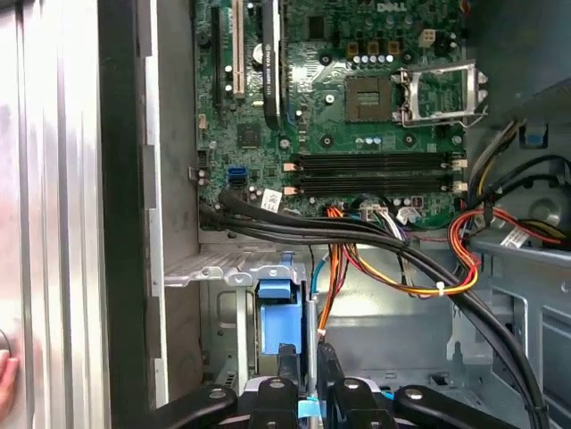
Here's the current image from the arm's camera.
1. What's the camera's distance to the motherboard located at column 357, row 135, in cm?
33 cm
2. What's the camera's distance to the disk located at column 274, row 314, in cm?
19 cm
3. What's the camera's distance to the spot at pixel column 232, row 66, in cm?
32 cm
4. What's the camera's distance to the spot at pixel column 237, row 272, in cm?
19 cm
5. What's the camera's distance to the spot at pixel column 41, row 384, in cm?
36 cm
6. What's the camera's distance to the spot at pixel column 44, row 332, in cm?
35 cm
